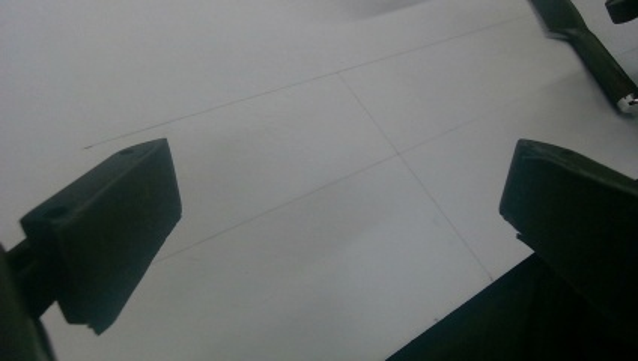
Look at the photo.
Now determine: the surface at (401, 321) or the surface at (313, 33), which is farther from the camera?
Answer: The surface at (313, 33) is further.
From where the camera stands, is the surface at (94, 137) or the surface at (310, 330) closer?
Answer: The closer one is the surface at (310, 330).
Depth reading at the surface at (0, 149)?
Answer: Roughly 7.9 inches from the viewpoint.
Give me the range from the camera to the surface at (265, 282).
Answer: Close to 7.5 inches.
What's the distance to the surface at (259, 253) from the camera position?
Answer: Around 7.7 inches.
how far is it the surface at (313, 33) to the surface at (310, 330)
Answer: roughly 9.9 inches
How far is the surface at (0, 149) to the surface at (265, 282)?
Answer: 7.2 inches
